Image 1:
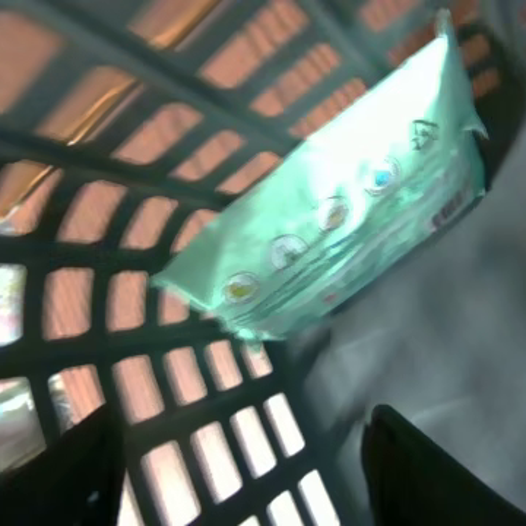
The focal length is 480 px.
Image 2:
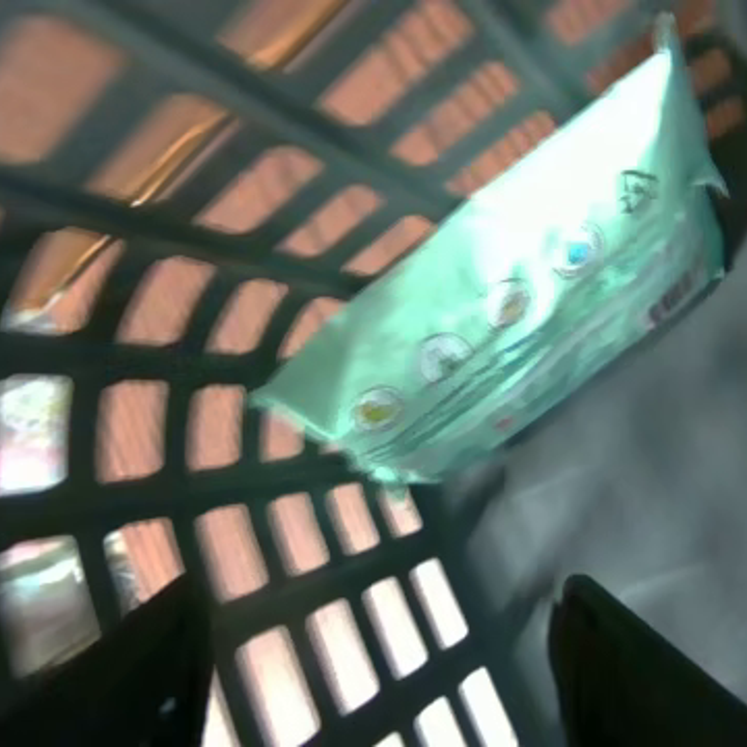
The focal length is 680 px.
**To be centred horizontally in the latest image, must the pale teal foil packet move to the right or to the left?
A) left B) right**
A

